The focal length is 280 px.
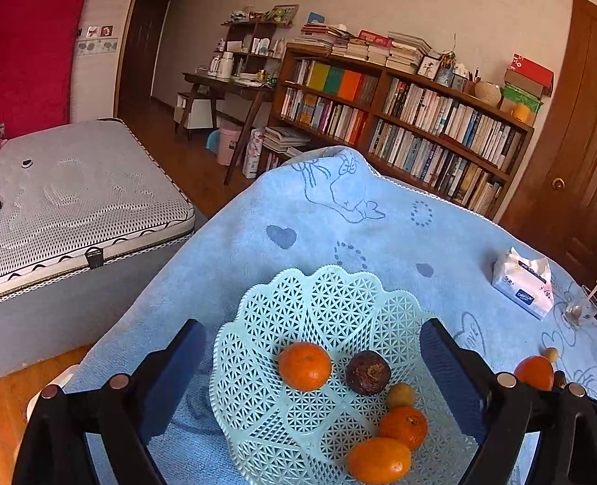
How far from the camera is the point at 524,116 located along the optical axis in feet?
2.80

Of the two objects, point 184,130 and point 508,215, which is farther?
point 184,130

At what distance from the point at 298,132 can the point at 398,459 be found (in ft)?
6.76

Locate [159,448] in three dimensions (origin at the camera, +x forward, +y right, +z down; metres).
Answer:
(0.121, -0.086, 0.123)

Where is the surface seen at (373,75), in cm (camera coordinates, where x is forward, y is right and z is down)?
(140.4, 42.6, -97.5)

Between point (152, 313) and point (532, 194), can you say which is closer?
point (152, 313)

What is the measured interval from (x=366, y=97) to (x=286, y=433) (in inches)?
66.69

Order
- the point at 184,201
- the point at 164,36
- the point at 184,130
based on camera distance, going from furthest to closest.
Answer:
the point at 164,36 → the point at 184,130 → the point at 184,201

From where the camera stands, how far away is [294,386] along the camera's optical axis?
0.623 ft

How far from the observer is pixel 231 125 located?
8.514ft

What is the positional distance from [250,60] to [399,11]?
4.480 feet

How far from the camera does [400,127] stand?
1373mm

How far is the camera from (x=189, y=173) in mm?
2114

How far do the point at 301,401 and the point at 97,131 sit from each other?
207.8 centimetres

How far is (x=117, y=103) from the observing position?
2544 millimetres

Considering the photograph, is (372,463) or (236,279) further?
(236,279)

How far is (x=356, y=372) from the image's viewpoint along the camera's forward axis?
0.675ft

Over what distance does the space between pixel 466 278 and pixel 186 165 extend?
229.9 centimetres

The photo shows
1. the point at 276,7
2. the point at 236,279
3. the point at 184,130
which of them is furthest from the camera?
the point at 184,130

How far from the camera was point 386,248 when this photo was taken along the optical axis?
396mm

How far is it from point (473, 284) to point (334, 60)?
5.517ft

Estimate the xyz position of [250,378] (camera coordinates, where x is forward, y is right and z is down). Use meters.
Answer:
(0.181, -0.034, 0.096)

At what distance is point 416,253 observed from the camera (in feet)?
1.34
